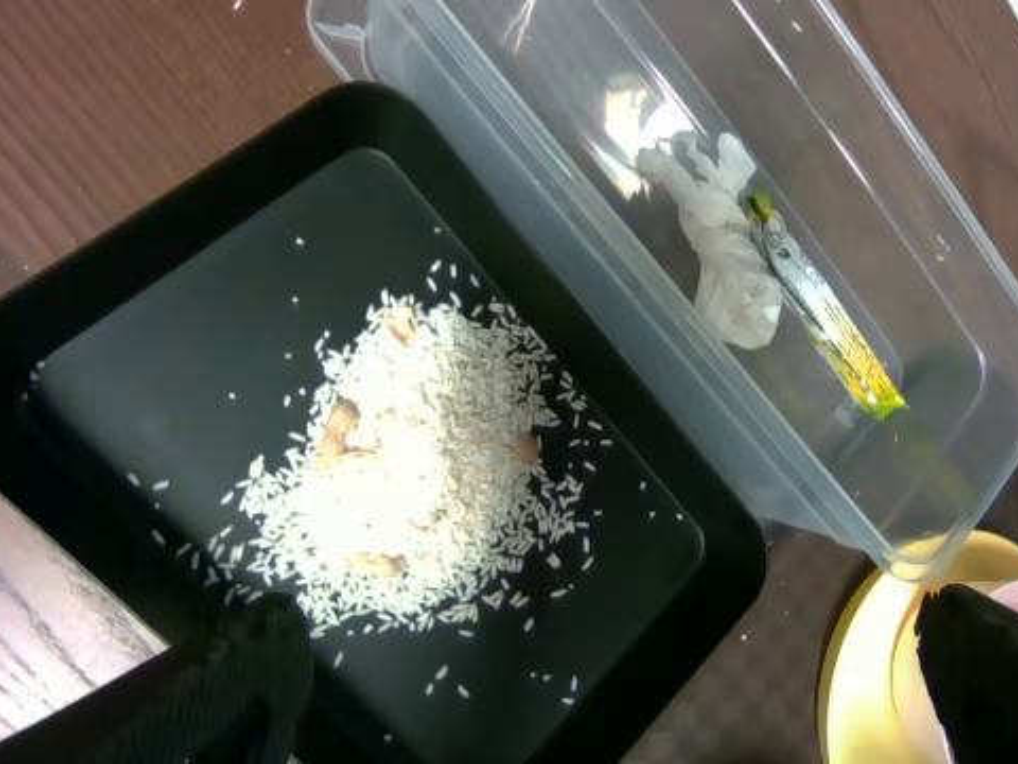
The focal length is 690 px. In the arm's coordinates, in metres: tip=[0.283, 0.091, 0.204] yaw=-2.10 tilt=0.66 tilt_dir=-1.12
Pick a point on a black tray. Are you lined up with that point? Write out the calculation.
Black tray: pixel (160, 321)
Spot straight below the gripper: (407, 500)
Offset right in the image ≈ -0.094 m
Offset up in the image ≈ 0.069 m
Image right, in the arm's axes = (cos(yaw), sin(yaw)) = (cos(-2.10), sin(-2.10)) = (-0.505, -0.863)
Image up, in the arm's axes = (-sin(yaw), cos(yaw)) = (0.863, -0.505)
Move = offset right * image right + offset up * image up = -0.094 * (-0.505, -0.863) + 0.069 * (0.863, -0.505) = (0.107, 0.046) m
Goal = tip + move = (0.283, 0.091) + (0.107, 0.046) = (0.390, 0.137) m
Distance to move = sqrt(0.107^2 + 0.046^2) = 0.116 m
Lined up (within 0.02 m)? 0.116 >= 0.02, so no
